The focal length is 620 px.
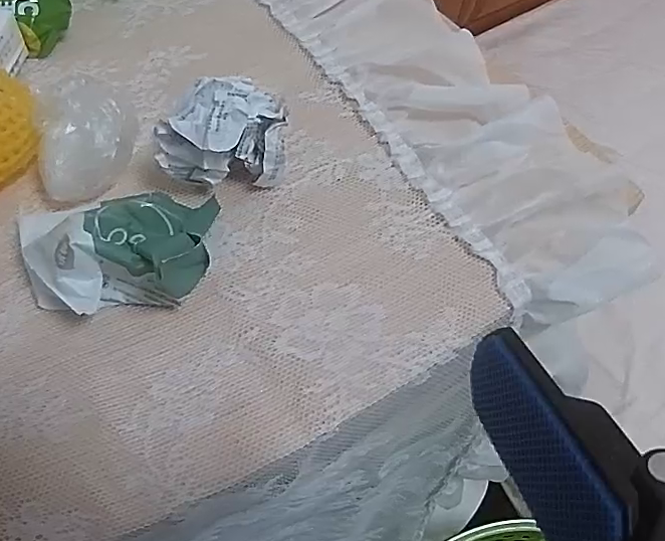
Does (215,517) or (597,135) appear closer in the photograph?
(215,517)

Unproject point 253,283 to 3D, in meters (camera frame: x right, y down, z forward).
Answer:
(-0.037, 0.006, 0.292)

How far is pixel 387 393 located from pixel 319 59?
0.685 feet

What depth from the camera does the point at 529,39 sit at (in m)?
0.842

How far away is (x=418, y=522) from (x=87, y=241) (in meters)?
0.370

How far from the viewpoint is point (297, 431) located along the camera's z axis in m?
0.259

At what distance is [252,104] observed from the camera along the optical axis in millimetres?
290

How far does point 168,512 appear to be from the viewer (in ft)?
0.780

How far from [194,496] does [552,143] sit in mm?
249

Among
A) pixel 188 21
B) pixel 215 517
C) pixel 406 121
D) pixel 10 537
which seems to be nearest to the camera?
pixel 10 537

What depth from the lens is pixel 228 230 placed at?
307 millimetres

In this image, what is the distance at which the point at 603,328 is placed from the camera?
2.087ft

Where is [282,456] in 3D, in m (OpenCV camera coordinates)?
(-0.018, 0.079, 0.254)

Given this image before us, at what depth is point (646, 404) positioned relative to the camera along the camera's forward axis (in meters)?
0.596

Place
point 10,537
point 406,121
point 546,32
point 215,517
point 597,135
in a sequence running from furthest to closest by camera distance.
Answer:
point 546,32, point 597,135, point 406,121, point 215,517, point 10,537

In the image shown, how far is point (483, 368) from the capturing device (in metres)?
0.114

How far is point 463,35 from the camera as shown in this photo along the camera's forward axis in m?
0.363

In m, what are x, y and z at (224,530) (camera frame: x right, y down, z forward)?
(-0.054, 0.148, 0.326)

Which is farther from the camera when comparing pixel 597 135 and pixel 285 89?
pixel 597 135

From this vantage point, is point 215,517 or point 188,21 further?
point 188,21

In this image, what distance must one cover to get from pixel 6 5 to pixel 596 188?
39.1 centimetres

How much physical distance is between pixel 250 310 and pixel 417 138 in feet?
0.429

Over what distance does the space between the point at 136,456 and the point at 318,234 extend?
0.137m
